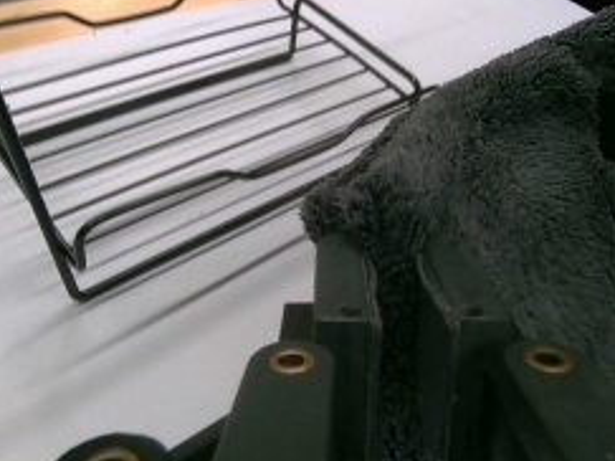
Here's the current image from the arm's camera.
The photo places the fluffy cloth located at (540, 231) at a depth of 14.2 centimeters.
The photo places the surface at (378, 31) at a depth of 41.9 centimeters.
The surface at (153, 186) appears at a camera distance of 27.7 centimeters.
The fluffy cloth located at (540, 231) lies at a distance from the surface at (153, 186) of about 19.5 centimeters.
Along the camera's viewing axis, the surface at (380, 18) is 43.2 centimeters out.
